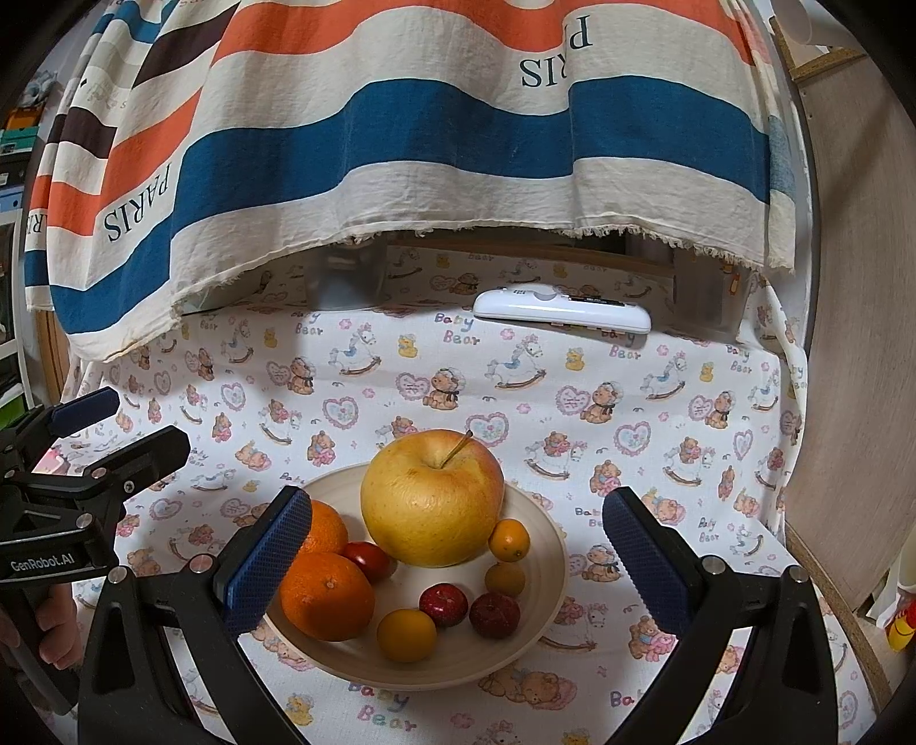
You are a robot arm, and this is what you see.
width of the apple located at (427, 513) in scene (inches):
3.3
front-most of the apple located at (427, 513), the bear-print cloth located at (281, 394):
apple
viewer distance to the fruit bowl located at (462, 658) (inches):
5.5
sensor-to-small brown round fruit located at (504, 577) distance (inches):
7.0
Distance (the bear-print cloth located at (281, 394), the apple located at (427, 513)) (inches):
8.4
